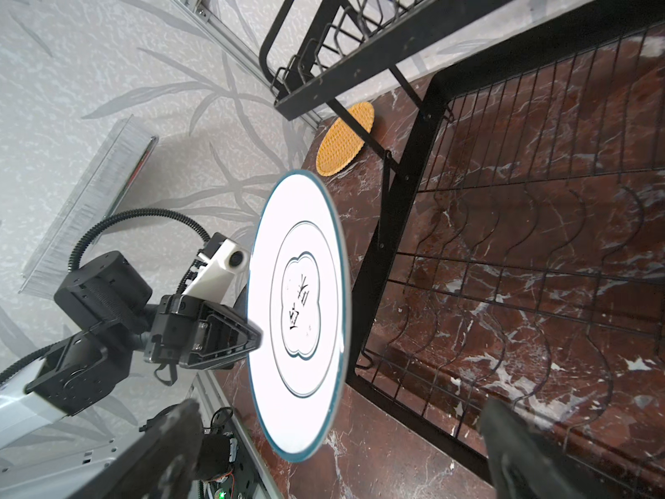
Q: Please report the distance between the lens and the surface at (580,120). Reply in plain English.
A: Measured from the camera, the surface at (580,120) is 29.8 centimeters away.
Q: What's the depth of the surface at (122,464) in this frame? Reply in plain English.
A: Along the camera's viewing axis, the surface at (122,464) is 6.8 centimeters out.
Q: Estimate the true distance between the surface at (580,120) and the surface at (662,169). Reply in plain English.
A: The estimated distance from the surface at (662,169) to the surface at (580,120) is 9.3 centimeters.
